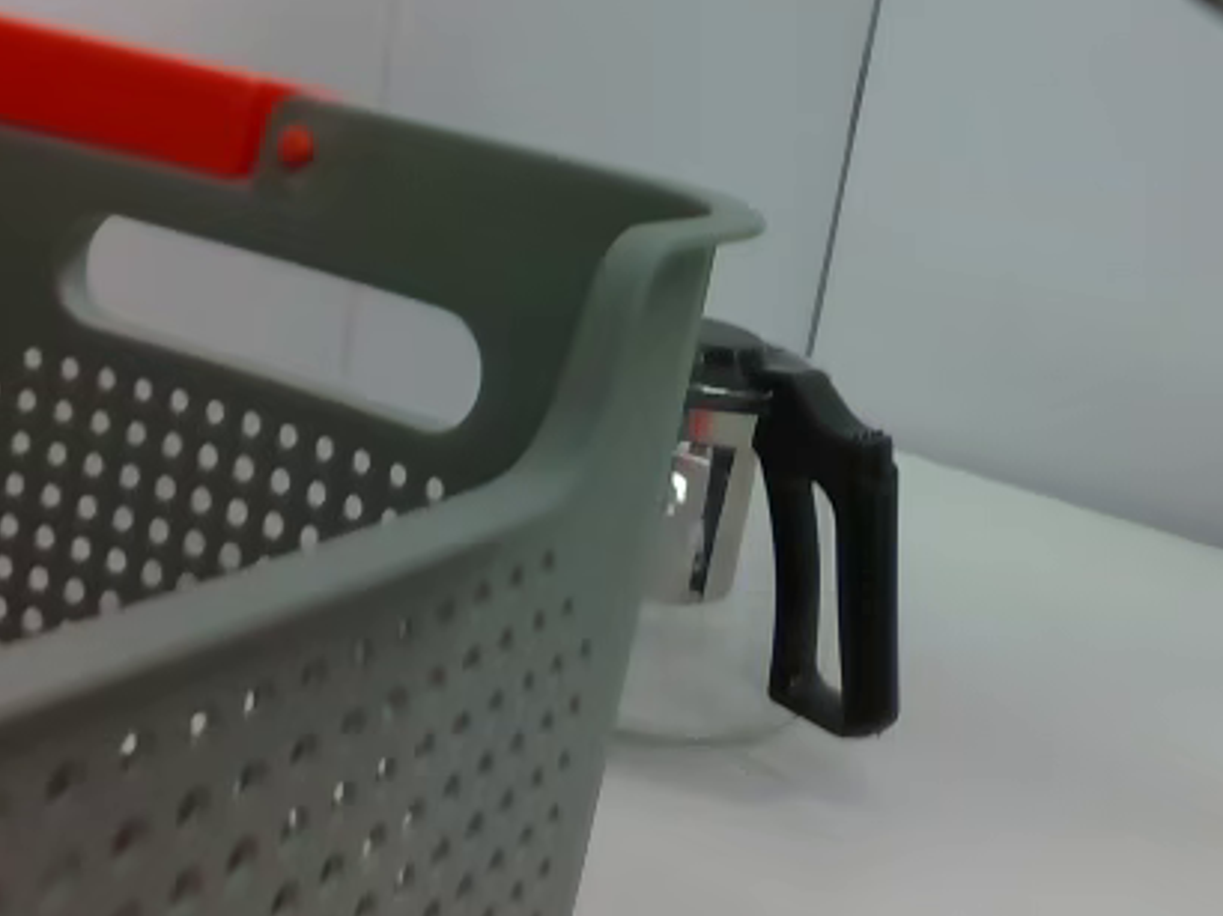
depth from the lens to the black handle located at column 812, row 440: 53 cm.
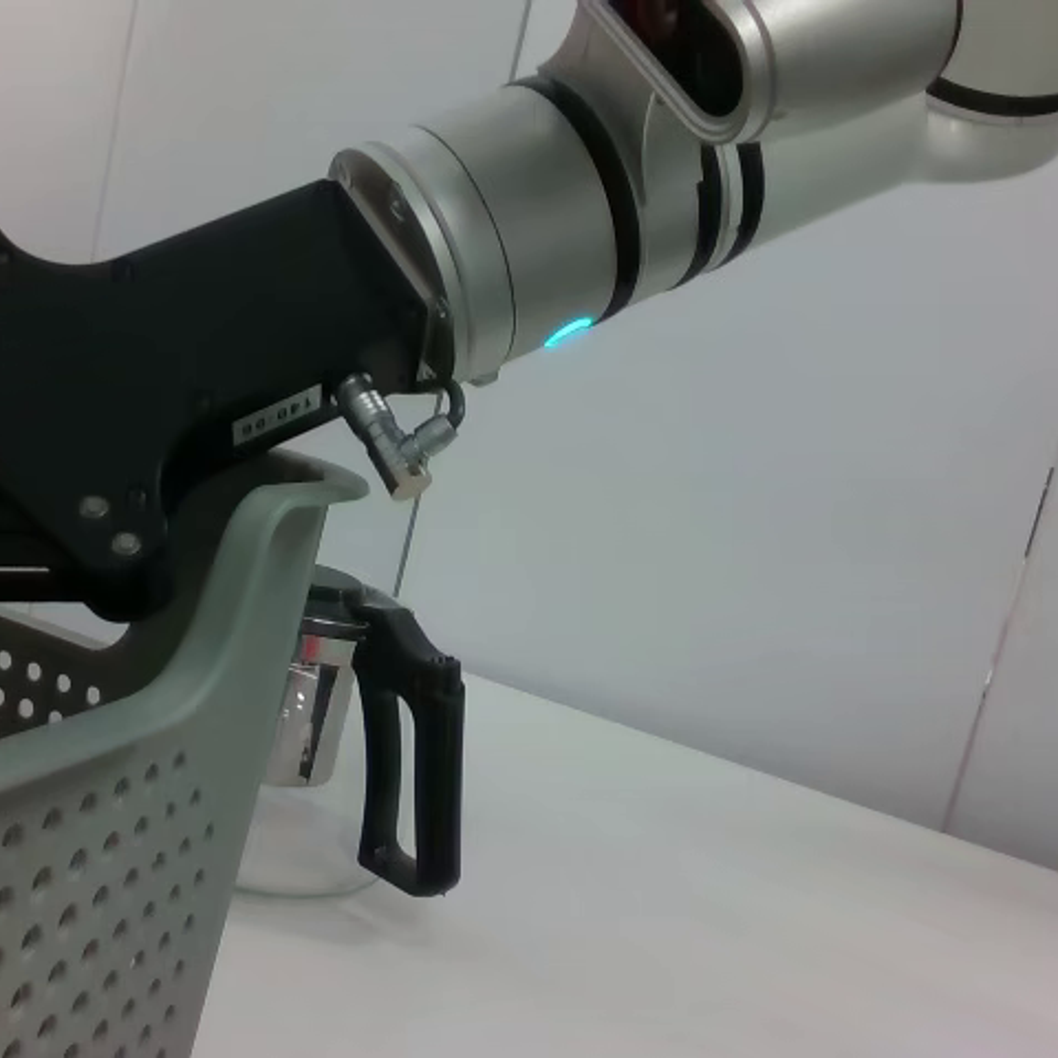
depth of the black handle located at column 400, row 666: 50 cm.
